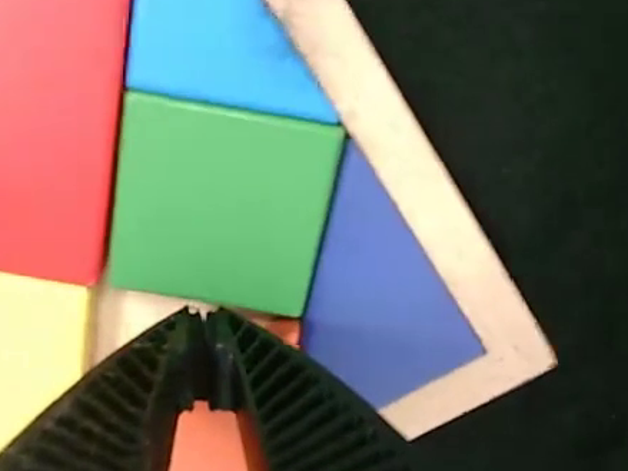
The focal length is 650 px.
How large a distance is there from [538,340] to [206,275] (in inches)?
2.53

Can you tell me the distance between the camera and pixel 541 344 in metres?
0.129

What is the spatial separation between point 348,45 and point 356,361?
0.060 metres

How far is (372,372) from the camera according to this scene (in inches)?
5.09

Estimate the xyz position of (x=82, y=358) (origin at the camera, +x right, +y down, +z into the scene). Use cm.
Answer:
(-4.5, 2.4, 12.2)

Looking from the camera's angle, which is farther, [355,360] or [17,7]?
[355,360]

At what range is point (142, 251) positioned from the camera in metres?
0.115

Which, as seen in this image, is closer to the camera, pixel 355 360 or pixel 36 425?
pixel 36 425

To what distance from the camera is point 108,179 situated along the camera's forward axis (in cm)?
10.9

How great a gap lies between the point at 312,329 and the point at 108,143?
5.1 centimetres

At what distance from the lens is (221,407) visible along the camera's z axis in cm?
11.8

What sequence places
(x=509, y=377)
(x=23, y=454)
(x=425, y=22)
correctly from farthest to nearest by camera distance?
(x=509, y=377) > (x=425, y=22) > (x=23, y=454)

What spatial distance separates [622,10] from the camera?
4.38 inches

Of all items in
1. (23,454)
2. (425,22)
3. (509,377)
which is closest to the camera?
(23,454)

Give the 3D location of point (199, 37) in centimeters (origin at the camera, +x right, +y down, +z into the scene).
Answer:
(-1.8, -3.2, 10.3)

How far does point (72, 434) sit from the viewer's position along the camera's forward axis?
93 millimetres

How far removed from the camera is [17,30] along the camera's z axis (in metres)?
0.099

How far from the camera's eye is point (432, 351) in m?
0.128

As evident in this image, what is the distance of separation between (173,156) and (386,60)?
3.9 cm

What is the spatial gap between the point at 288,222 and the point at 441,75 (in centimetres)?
3.6

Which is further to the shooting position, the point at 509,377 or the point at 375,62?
the point at 509,377

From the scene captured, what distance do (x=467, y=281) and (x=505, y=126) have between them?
0.092ft

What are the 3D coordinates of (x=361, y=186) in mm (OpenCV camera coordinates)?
(8, -9, 115)
